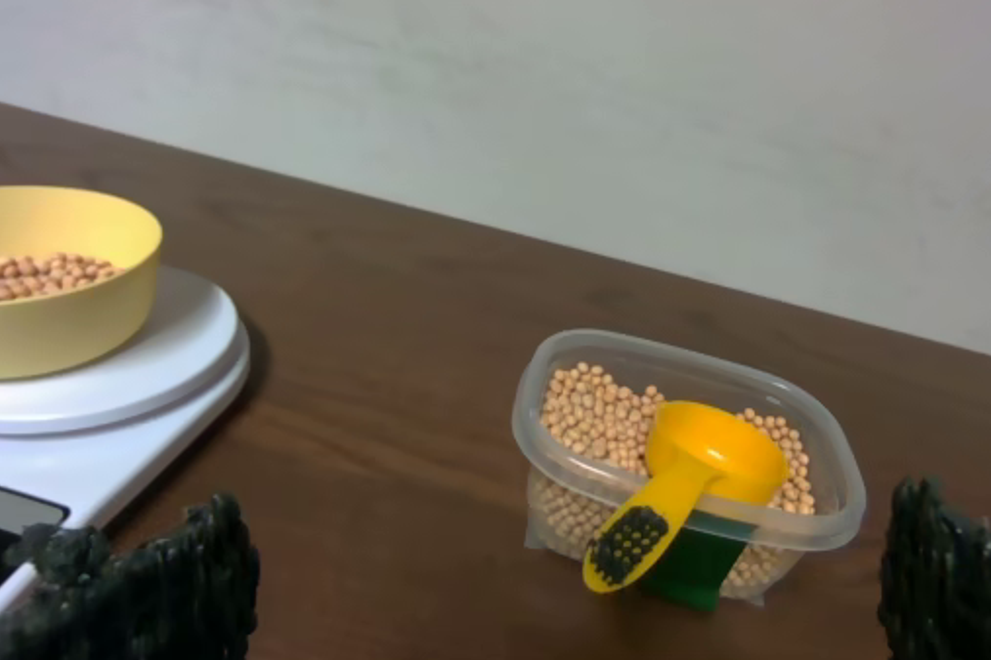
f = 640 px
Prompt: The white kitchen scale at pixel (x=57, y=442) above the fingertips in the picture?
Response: Yep.

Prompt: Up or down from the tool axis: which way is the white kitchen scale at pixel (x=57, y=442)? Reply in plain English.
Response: In the tool frame, the vertical direction toward the white kitchen scale at pixel (x=57, y=442) is down.

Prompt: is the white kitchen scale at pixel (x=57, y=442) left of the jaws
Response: Yep.

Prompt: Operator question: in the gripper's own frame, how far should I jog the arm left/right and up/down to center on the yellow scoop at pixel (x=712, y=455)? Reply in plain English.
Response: The alignment correction needed for the yellow scoop at pixel (x=712, y=455) in the gripper's own frame is 6.9 cm right and 9.7 cm down.

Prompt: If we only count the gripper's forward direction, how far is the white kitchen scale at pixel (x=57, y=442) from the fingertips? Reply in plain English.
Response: Along the gripper's pointing direction, the white kitchen scale at pixel (x=57, y=442) lies ahead of the fingertips by 15.5 cm.

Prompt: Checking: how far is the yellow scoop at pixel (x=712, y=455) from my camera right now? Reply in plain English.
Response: Seen from the camera, the yellow scoop at pixel (x=712, y=455) lies at a depth of 28.6 cm.

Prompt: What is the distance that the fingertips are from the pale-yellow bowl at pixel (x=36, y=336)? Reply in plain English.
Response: The gap from the gripper tips to the pale-yellow bowl at pixel (x=36, y=336) is around 26.6 cm.

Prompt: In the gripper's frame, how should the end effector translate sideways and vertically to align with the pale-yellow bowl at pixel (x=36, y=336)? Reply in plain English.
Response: The sideways and vertical offset from the gripper's axis to the pale-yellow bowl at pixel (x=36, y=336) is 21.2 cm left and 3.5 cm down.

